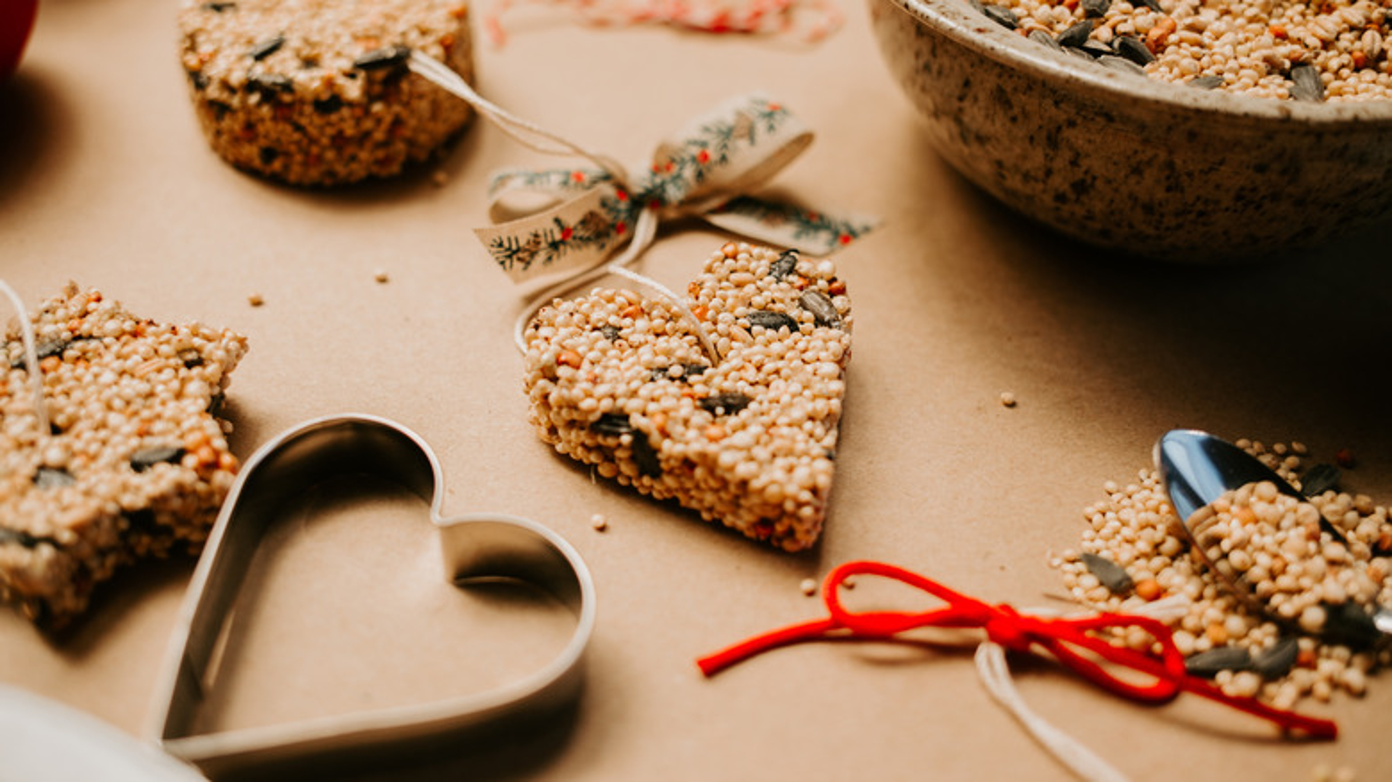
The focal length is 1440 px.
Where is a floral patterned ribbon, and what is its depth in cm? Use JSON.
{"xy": [666, 191], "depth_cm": 29.4}
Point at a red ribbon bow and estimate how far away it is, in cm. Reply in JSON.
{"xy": [1018, 636], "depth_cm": 22.7}
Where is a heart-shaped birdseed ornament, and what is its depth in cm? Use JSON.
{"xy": [707, 400], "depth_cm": 24.1}
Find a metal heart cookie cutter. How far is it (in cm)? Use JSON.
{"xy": [461, 565], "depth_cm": 23.5}
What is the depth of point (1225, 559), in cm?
23.0
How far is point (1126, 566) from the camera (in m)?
0.239
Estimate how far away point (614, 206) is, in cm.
29.2
